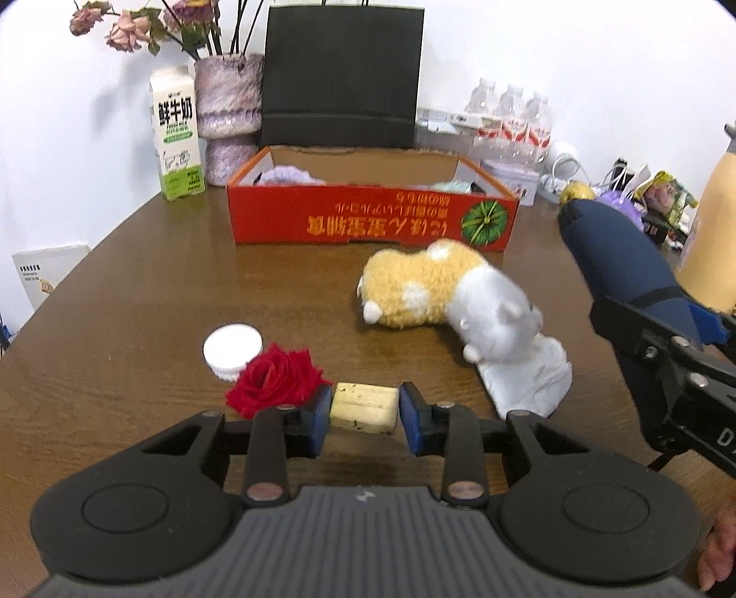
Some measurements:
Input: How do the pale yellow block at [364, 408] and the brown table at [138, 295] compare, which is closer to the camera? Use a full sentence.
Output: Comparing the pale yellow block at [364, 408] and the brown table at [138, 295], the smaller distance from the camera belongs to the pale yellow block.
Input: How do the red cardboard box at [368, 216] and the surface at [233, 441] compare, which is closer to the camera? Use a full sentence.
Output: Comparing the red cardboard box at [368, 216] and the surface at [233, 441], the smaller distance from the camera belongs to the surface at [233, 441].
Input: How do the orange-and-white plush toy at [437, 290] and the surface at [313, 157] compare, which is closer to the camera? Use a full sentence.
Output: Comparing the orange-and-white plush toy at [437, 290] and the surface at [313, 157], the smaller distance from the camera belongs to the orange-and-white plush toy at [437, 290].
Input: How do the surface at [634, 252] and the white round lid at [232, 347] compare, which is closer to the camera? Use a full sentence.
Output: Comparing the surface at [634, 252] and the white round lid at [232, 347], the smaller distance from the camera belongs to the surface at [634, 252].
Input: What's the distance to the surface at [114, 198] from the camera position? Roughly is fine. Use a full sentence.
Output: In this image, the depth of the surface at [114, 198] is roughly 63cm.
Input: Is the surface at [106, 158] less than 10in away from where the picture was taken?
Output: No.
